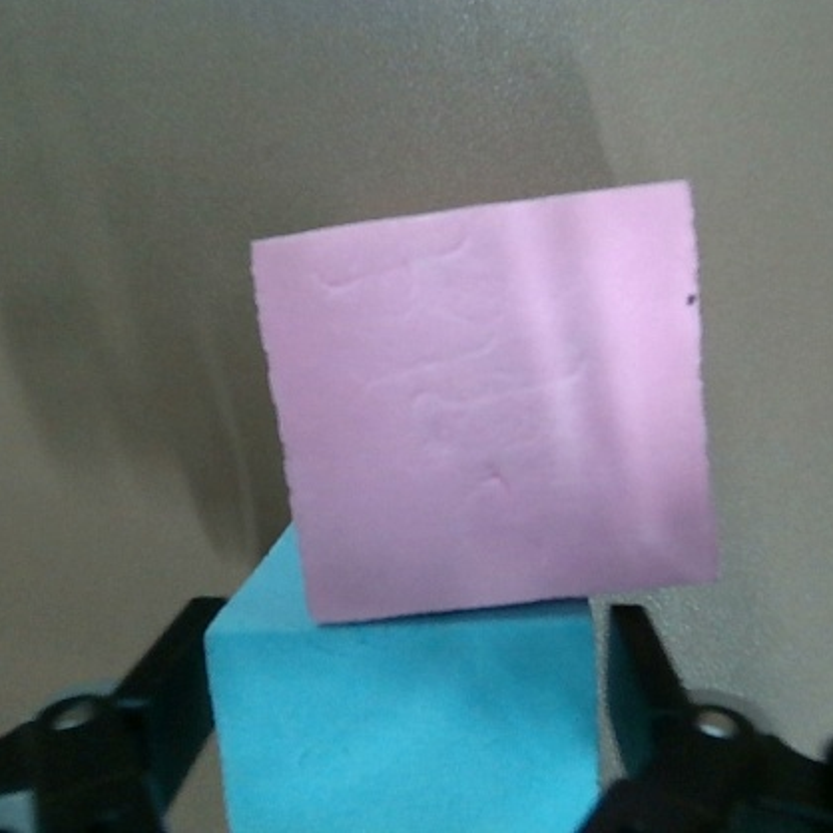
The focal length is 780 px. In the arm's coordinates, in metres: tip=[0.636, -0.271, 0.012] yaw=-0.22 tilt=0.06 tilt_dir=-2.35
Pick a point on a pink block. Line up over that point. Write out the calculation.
Pink block: at (491, 403)
Going straight down, the gripper lands at: (418, 655)
Gap right in the picture: about 0.016 m
Gap up in the picture: about 0.064 m
Picture right, in the arm's axes = (cos(yaw), sin(yaw)) = (cos(-0.22), sin(-0.22)) = (0.976, -0.218)
Picture up, in the arm's axes = (-sin(yaw), cos(yaw)) = (0.218, 0.976)
Move = gap right * picture right + gap up * picture up = 0.016 * (0.976, -0.218) + 0.064 * (0.218, 0.976) = (0.030, 0.059) m
New position = tip + move = (0.636, -0.271) + (0.030, 0.059) = (0.666, -0.212) m
Distance to move = sqrt(0.030^2 + 0.059^2) = 0.066 m
Lined up before moving (within 0.02 m)? 0.066 >= 0.02, so no
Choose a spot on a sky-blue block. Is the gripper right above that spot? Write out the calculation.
Sky-blue block: at (411, 716)
Going straight down, the gripper lands at: (418, 655)
Gap right in the picture: about 0.004 m
Gap up in the picture: about 0.015 m (measured in the arm's xy plane; from this camera angle, the point appears below the landing spot)
Picture right, in the arm's axes = (cos(yaw), sin(yaw)) = (cos(-0.22), sin(-0.22)) = (0.976, -0.218)
Picture up, in the arm's axes = (-sin(yaw), cos(yaw)) = (0.218, 0.976)
Move = gap right * picture right + gap up * picture up = 0.004 * (0.976, -0.218) + 0.015 * (0.218, 0.976) = (0.007, 0.014) m
New position = tip + move = (0.636, -0.271) + (0.007, 0.014) = (0.643, -0.257) m
Distance to move = sqrt(0.007^2 + 0.014^2) = 0.016 m
Lined up (within 0.02 m)? 0.016 < 0.02, so yes
